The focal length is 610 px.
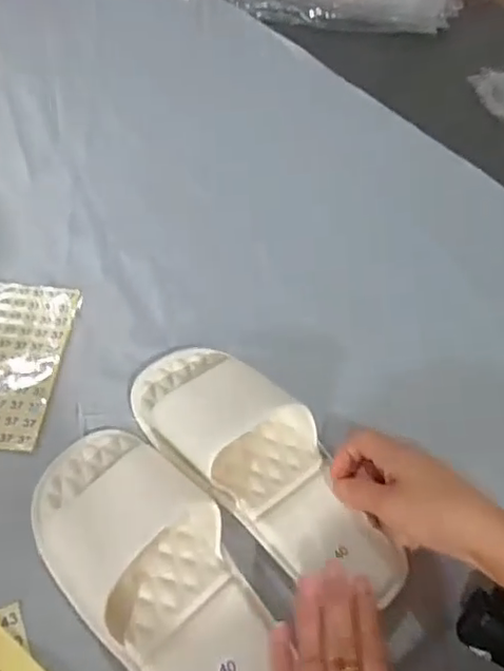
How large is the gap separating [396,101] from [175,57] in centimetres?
48.5

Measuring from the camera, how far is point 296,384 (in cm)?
52.3

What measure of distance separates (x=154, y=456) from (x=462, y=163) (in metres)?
0.511

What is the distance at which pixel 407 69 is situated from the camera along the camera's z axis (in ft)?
3.537

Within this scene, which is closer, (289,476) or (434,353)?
(289,476)

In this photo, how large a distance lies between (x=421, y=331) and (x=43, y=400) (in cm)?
33.4

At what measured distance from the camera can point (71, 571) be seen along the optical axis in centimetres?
38.9

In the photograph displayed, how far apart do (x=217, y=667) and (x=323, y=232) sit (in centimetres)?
39.1

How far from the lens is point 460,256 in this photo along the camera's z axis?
0.586 metres

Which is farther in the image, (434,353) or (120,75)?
(120,75)

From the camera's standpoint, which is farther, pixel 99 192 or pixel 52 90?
pixel 52 90

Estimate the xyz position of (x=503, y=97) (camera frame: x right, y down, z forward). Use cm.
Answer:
(33.0, -31.3, 78.9)

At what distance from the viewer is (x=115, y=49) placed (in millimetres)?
813

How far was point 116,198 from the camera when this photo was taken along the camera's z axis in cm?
62.0

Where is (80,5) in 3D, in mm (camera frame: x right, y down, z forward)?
(-254, -488, 861)

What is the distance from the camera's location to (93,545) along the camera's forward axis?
0.387 m

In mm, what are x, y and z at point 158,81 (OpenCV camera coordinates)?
(-124, -337, 781)

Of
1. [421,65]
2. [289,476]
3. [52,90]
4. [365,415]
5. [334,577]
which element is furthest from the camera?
[421,65]

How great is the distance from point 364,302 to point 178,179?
0.241 m

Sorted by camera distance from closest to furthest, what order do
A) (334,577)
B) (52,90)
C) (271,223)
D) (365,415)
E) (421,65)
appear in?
1. (334,577)
2. (365,415)
3. (271,223)
4. (52,90)
5. (421,65)

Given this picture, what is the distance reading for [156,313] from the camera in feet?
1.771

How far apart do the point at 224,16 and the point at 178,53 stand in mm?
114

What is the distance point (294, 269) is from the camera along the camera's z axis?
0.588 meters
